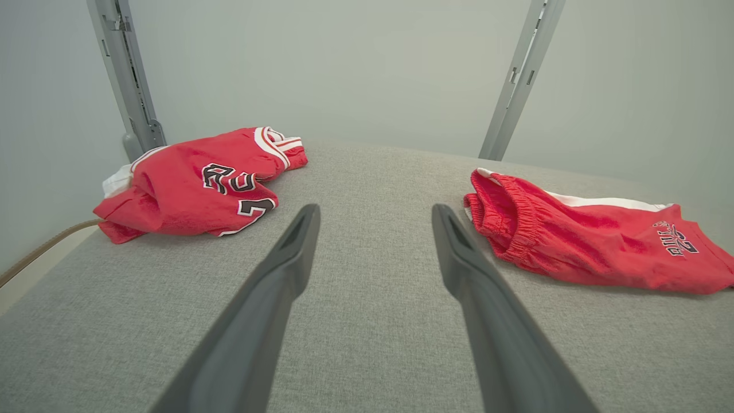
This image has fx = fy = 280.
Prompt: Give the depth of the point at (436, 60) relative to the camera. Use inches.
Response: 27.7

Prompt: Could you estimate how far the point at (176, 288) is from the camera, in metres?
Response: 0.228

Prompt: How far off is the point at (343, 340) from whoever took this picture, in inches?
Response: 8.2

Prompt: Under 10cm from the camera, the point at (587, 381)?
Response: Nope

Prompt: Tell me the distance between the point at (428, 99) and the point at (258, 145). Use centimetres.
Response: 52.5

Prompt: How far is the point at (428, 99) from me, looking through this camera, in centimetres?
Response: 75.6

